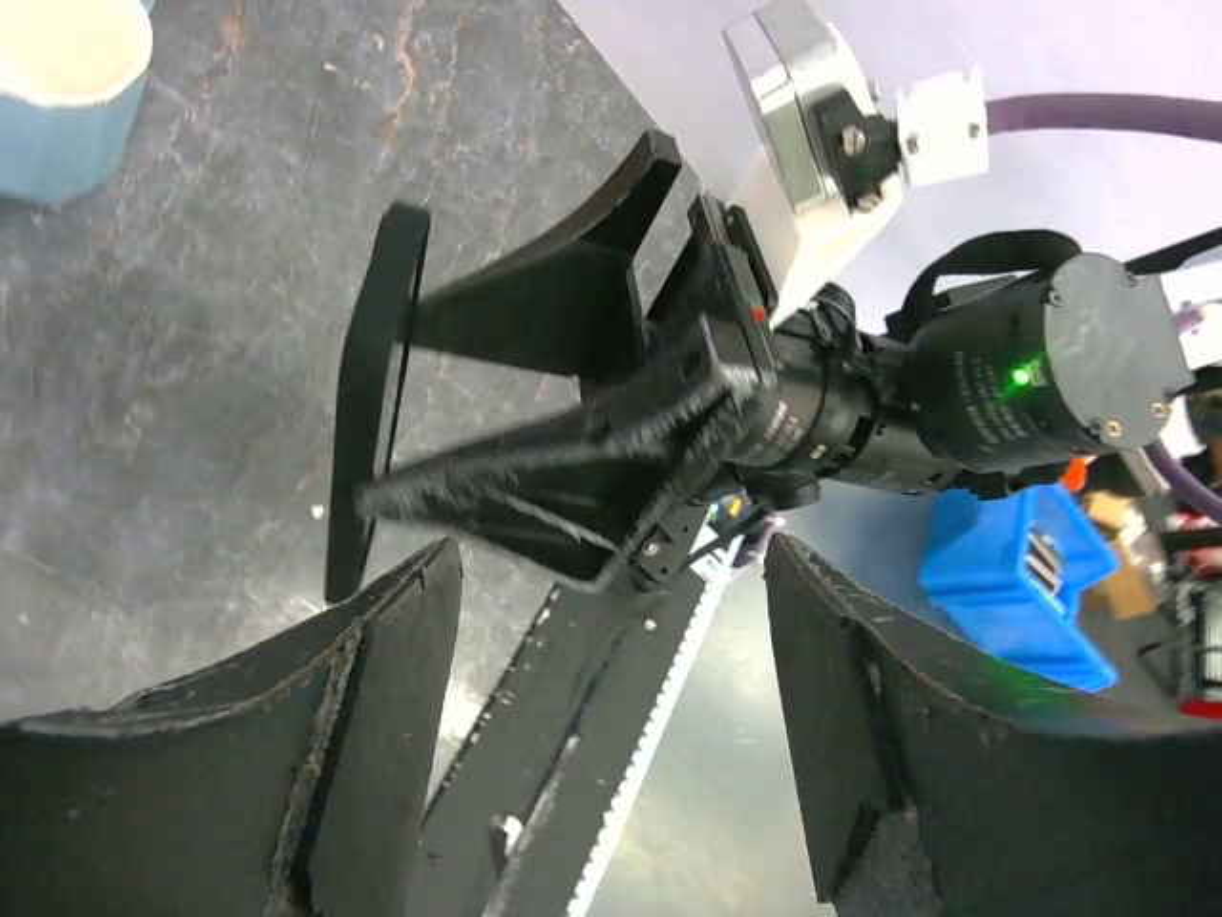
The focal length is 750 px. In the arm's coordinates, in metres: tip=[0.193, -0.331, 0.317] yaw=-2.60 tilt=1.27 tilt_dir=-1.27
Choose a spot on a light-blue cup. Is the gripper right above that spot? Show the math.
Light-blue cup: pixel (73, 56)
Spot straight below the gripper: (262, 644)
Error right in the picture ~ -0.121 m
Error up in the picture ~ 0.207 m
Picture right, in the arm's axes = (cos(yaw), sin(yaw)) = (cos(-2.60), sin(-2.60)) = (-0.857, -0.516)
Picture up, in the arm's axes = (-sin(yaw), cos(yaw)) = (0.516, -0.857)
Move = error right * picture right + error up * picture up = -0.121 * (-0.857, -0.516) + 0.207 * (0.516, -0.857) = (0.211, -0.115) m
Target = tip + move = (0.193, -0.331) + (0.211, -0.115) = (0.404, -0.446) m
Length of the move = sqrt(0.211**2 + (-0.115)**2) = 0.240 m
Lined up (within 0.02 m)? 0.240 >= 0.02, so no
